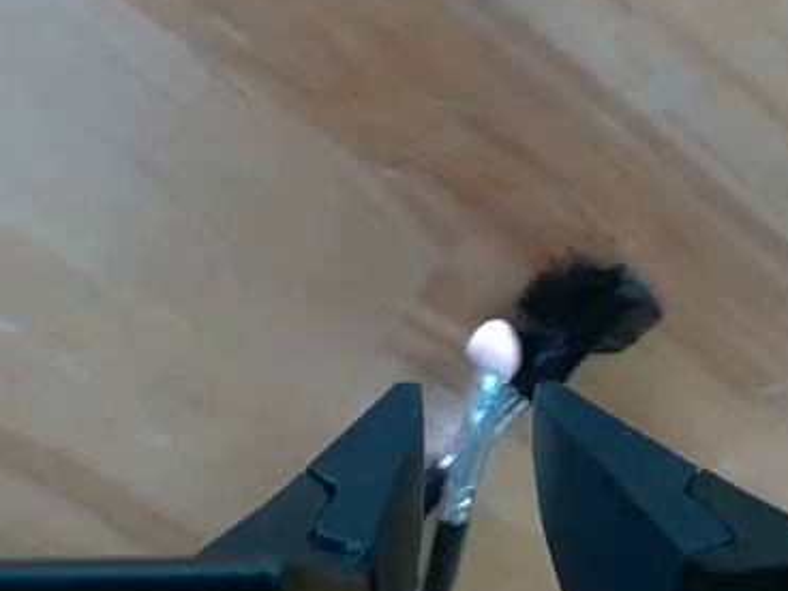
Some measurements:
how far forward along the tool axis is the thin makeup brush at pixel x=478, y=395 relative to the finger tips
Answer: 24 millimeters ahead.
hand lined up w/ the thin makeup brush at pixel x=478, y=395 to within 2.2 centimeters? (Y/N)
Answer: Y.
